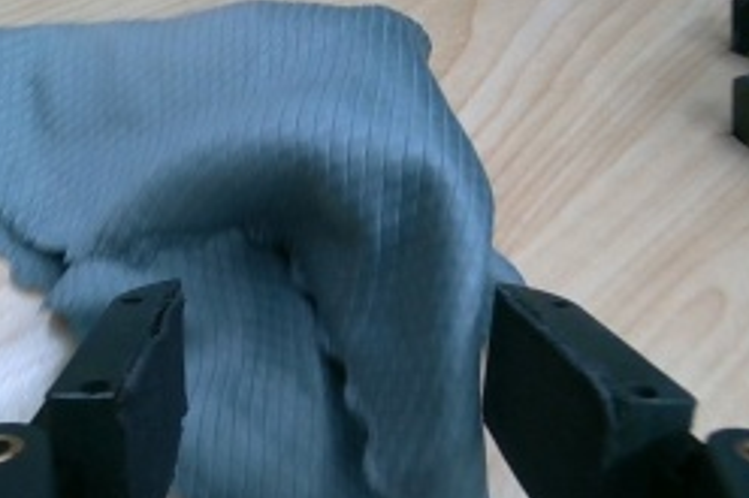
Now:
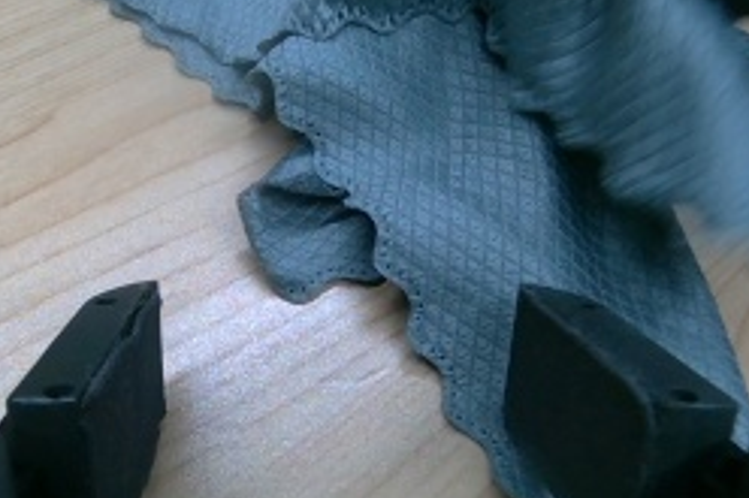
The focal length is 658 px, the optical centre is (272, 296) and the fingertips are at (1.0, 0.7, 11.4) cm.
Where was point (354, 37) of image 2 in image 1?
[168, 257]
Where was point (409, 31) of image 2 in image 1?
[221, 240]
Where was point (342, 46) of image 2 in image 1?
[155, 268]
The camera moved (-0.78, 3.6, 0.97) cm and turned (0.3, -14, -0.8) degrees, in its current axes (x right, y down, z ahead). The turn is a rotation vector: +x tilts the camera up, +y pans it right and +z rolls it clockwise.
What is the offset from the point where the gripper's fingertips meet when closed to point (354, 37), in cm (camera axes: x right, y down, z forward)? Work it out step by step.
Same point in image 1: (168, 257)
Lens distortion: small
Corrected for the turn = (168, 257) rotated by (-0.3, 14, 0.8) degrees = (330, 260)
Disparity in y = 260 - 37 = 223 px
Pixels from centre = 260 - 296 = -36 px
Depth = (focal length · move down - pixels from centre · move ahead) / disparity = (658 · 3.6 - (-36) · 0.97) / 223 = (2368.8 - (-34.92)) / 223 = 2403.72 / 223 = 10.8 cm
Right of the camera = (x - centre x) · depth / focal length = (354 - 272) · 10.8 / 658 = 1.3 cm
Down from the camera = (y - centre y) · depth / focal length = (37 - 296) · 10.8 / 658 = -4.3 cm
Offset = (right, down, depth) - fingertips = (1.3, -4.3, 10.8) - (1.0, 0.7, 11.4) = (0.3, -5.0, -0.6) cm
Between the fingers? no
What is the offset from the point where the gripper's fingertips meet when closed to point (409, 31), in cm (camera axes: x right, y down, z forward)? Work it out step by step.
Same point in image 1: (221, 240)
Lens distortion: small
Corrected for the turn = (221, 240) rotated by (-0.3, 14, 0.8) degrees = (384, 243)
Disparity in y = 243 - 31 = 212 px
Pixels from centre = 243 - 296 = -53 px
Depth = (focal length · move down - pixels from centre · move ahead) / disparity = (658 · 3.6 - (-53) · 0.97) / 212 = (2368.8 - (-51.41)) / 212 = 2420.21 / 212 = 11.4 cm
Right of the camera = (x - centre x) · depth / focal length = (409 - 272) · 11.4 / 658 = 2.4 cm
Down from the camera = (y - centre y) · depth / focal length = (31 - 296) · 11.4 / 658 = -4.6 cm
Offset = (right, down, depth) - fingertips = (2.4, -4.6, 11.4) - (1.0, 0.7, 11.4) = (1.4, -5.3, 0.0) cm
Between the fingers? no
